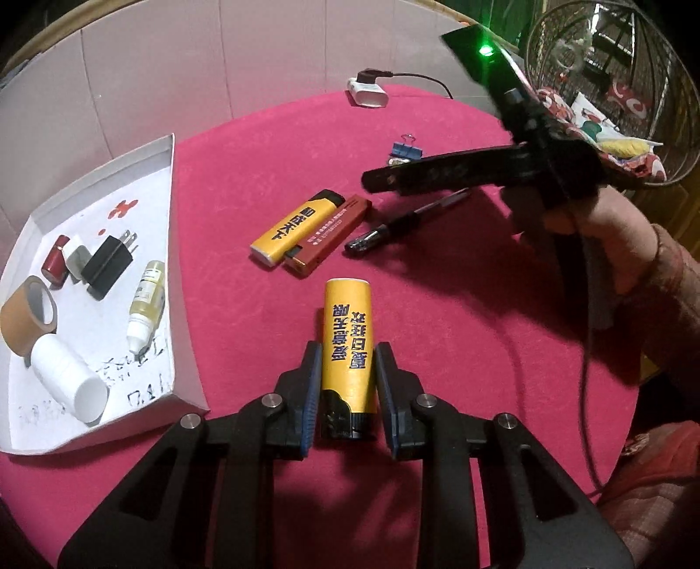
(1) Depth of pixel (372, 156) from the viewer?
[A] 263 millimeters [B] 1209 millimeters [C] 564 millimeters
Solution: A
(2) Of pixel (266, 102) and pixel (332, 420), which sits deeper in the scene?
[A] pixel (266, 102) [B] pixel (332, 420)
Solution: A
(3) Need depth of pixel (198, 356) from the camera.
[A] 63 millimeters [B] 133 millimeters
Solution: B
(4) So how far away from us is pixel (278, 438) in this picture?
[A] 66 millimeters [B] 132 millimeters
Solution: A
(5) If you measured straight from pixel (136, 413) to pixel (372, 156) with a ruler, what would you get?
[A] 63 millimeters [B] 135 millimeters [C] 290 millimeters
Solution: C
(6) Calculate the distance from pixel (332, 420) to pixel (198, 356).
[A] 86 millimeters [B] 45 millimeters
Solution: A
(7) Tell me whether pixel (136, 413) is closer to the camera than pixel (540, 384).
[A] No [B] Yes
Solution: B
(8) Tell me the distance between pixel (540, 384) and pixel (278, 438).
[A] 254 millimeters [B] 156 millimeters
Solution: B
